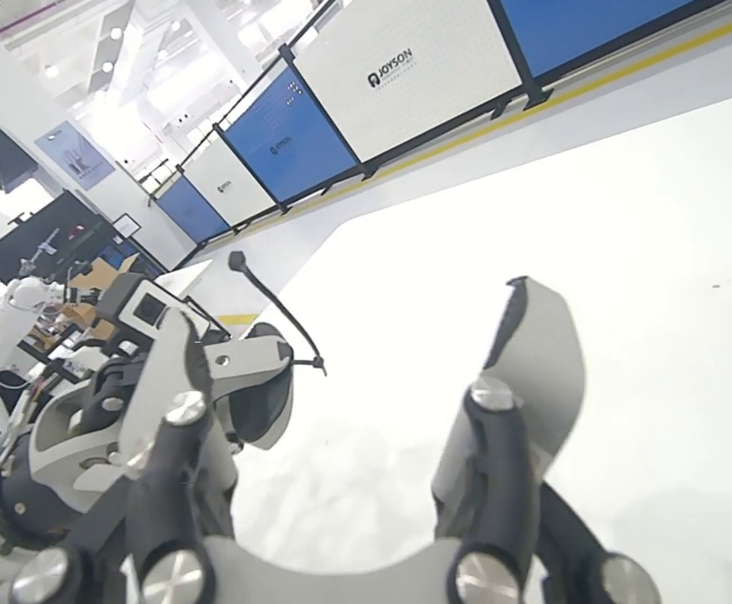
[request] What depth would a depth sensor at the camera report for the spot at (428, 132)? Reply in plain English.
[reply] The range from the camera to the spot at (428, 132) is 266 cm.
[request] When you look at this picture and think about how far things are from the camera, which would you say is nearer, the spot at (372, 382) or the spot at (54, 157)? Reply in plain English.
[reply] Of the spot at (372, 382) and the spot at (54, 157), the one in front from the camera's view is the spot at (372, 382).
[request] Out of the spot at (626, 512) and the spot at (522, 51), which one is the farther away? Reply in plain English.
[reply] Out of the spot at (626, 512) and the spot at (522, 51), the one further from the camera is the spot at (522, 51).
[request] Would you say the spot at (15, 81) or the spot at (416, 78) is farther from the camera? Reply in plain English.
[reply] Depth comparison of the spot at (15, 81) and the spot at (416, 78): the farther is the spot at (15, 81).
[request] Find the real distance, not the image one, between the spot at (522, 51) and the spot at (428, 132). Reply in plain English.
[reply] The actual distance between the spot at (522, 51) and the spot at (428, 132) is close to 69 cm.
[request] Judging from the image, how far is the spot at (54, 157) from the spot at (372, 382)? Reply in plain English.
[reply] Measured point to point, the spot at (54, 157) and the spot at (372, 382) are 550 cm apart.
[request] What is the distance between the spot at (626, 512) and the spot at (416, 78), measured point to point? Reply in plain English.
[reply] In the real scene, the spot at (626, 512) and the spot at (416, 78) are separated by 266 cm, point to point.
